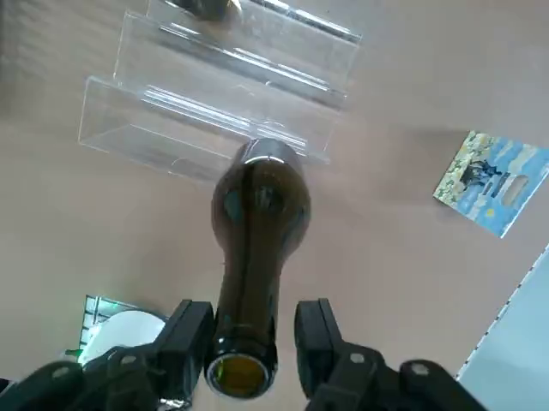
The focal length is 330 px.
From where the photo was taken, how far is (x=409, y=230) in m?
0.584

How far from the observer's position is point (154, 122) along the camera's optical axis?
518mm

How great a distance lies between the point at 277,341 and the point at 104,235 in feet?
1.269

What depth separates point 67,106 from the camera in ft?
1.671

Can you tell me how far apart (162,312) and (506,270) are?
65.6 cm

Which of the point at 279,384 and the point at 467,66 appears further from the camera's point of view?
the point at 279,384

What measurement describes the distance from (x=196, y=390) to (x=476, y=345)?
1.945 ft

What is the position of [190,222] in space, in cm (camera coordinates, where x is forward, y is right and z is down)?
(57.7, -15.1, 2.3)

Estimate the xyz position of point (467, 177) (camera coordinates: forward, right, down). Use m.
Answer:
(0.500, 0.289, -0.048)

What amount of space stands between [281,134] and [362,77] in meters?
0.148

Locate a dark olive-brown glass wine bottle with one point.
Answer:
(258, 223)

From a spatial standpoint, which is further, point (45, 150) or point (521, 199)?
point (45, 150)

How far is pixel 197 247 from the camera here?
0.593 meters

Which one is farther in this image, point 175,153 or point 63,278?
point 63,278

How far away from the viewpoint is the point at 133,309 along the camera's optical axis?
2.087ft

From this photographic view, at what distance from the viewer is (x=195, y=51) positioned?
484 millimetres

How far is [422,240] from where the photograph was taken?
1.938 ft

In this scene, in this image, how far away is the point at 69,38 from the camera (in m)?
0.477
